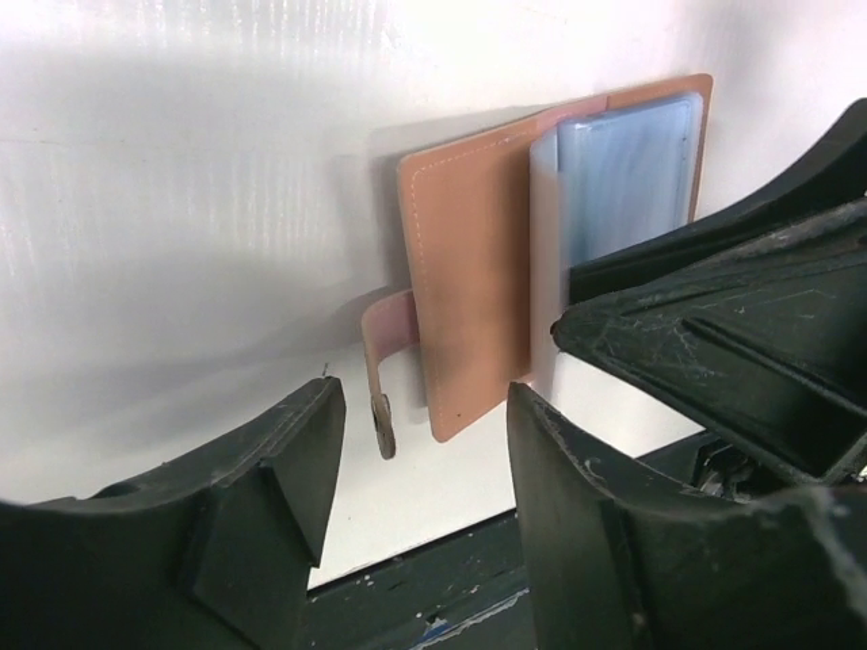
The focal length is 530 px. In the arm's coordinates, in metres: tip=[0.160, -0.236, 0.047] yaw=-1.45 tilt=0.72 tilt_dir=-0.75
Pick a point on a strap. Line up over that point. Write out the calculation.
Strap: pixel (389, 321)
Spot straight below the gripper: (372, 344)
Error right in the image ≈ 0.007 m
Error up in the image ≈ 0.006 m
Image right, in the arm's axes = (cos(yaw), sin(yaw)) = (cos(-1.45), sin(-1.45)) = (0.121, -0.993)
Image up, in the arm's axes = (-sin(yaw), cos(yaw)) = (0.993, 0.121)
Move = error right × image right + error up × image up = 0.007 × (0.121, -0.993) + 0.006 × (0.993, 0.121) = (0.007, -0.006) m
New position = tip + move = (0.160, -0.236) + (0.007, -0.006) = (0.167, -0.242) m
Distance to move = √(0.007² + (-0.006)²) = 0.009 m
Lined up already (within 0.02 m)? 0.009 < 0.02, so yes
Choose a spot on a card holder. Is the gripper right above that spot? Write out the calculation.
Card holder: pixel (462, 188)
Spot straight below the gripper: (372, 344)
Error right in the image ≈ 0.033 m
Error up in the image ≈ 0.047 m
Image right, in the arm's axes = (cos(yaw), sin(yaw)) = (cos(-1.45), sin(-1.45)) = (0.121, -0.993)
Image up, in the arm's axes = (-sin(yaw), cos(yaw)) = (0.993, 0.121)
Move = error right × image right + error up × image up = 0.033 × (0.121, -0.993) + 0.047 × (0.993, 0.121) = (0.051, -0.027) m
New position = tip + move = (0.160, -0.236) + (0.051, -0.027) = (0.211, -0.263) m
Distance to move = √(0.051² + (-0.027)²) = 0.058 m
Lined up (within 0.02 m)? 0.058 ≥ 0.02, so no
